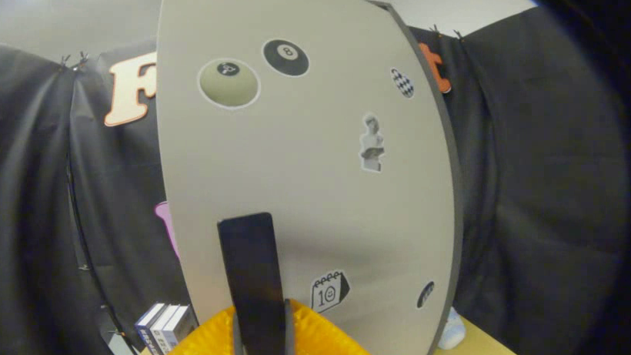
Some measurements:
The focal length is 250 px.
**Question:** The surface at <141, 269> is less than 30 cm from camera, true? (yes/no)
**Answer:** no

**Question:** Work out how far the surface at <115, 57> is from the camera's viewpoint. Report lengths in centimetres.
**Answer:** 64 cm

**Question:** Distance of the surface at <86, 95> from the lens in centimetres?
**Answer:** 60 cm

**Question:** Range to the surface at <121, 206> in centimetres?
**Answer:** 63 cm

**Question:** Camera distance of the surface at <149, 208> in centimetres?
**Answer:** 67 cm

